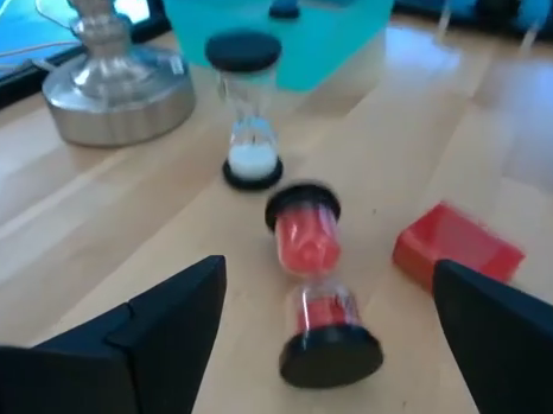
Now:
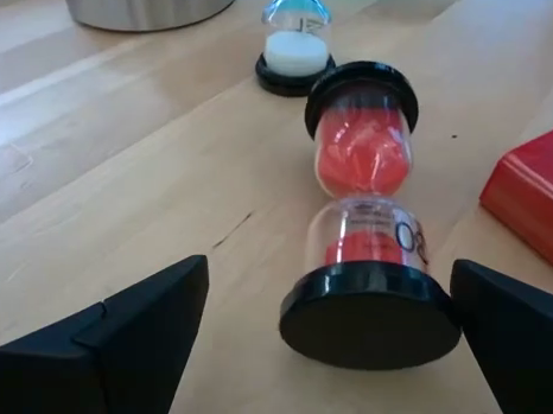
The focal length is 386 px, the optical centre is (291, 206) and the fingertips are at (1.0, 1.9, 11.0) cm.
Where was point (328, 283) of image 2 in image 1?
[305, 343]
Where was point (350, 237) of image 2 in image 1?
[311, 310]
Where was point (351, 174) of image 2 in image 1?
[304, 262]
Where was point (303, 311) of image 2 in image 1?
[294, 361]
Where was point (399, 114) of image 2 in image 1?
[329, 214]
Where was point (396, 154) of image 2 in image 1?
[330, 244]
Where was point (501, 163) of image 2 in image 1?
[399, 237]
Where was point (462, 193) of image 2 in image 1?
[380, 256]
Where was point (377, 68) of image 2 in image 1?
[314, 186]
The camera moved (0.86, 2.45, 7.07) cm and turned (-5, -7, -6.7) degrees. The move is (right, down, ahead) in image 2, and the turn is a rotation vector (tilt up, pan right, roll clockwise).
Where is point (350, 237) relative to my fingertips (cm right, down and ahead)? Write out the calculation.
Same point in image 1: (311, 310)
Lens distortion: small
Corrected for the turn = (311, 310) rotated by (5, 7, 6.7) degrees = (348, 280)
Shift in y = 280 - 237 = 43 px
Pixels from centre = 280 - 206 = 74 px
Depth = (focal length * move down - pixels from centre * move ahead) / shift = (386 * 2.45 - 74 * 7.07) / 43 = (945.7 - 523.18) / 43 = 422.52 / 43 = 9.8 cm
Right of the camera = (x - centre x) * depth / focal length = (350 - 291) * 9.8 / 386 = 1.5 cm
Down from the camera = (y - centre y) * depth / focal length = (237 - 206) * 9.8 / 386 = 0.8 cm
Offset = (right, down, depth) - fingertips = (1.5, 0.8, 9.8) - (1.0, 1.9, 11.0) = (0.5, -1.1, -1.2) cm
Between the fingers? maybe
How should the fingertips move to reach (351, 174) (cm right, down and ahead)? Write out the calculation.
Same point in image 1: (304, 262)
Lens distortion: small
Corrected for the turn = (304, 262) rotated by (5, 7, 6.7) degrees = (347, 232)
Shift in y = 232 - 174 = 58 px
Pixels from centre = 232 - 206 = 26 px
Depth = (focal length * move down - pixels from centre * move ahead) / shift = (386 * 2.45 - 26 * 7.07) / 58 = (945.7 - 183.82) / 58 = 761.88 / 58 = 13.1 cm
Right of the camera = (x - centre x) * depth / focal length = (351 - 291) * 13.1 / 386 = 2.0 cm
Down from the camera = (y - centre y) * depth / focal length = (174 - 206) * 13.1 / 386 = -1.1 cm
Offset = (right, down, depth) - fingertips = (2.0, -1.1, 13.1) - (1.0, 1.9, 11.0) = (1.0, -3.0, 2.1) cm
Between the fingers? no
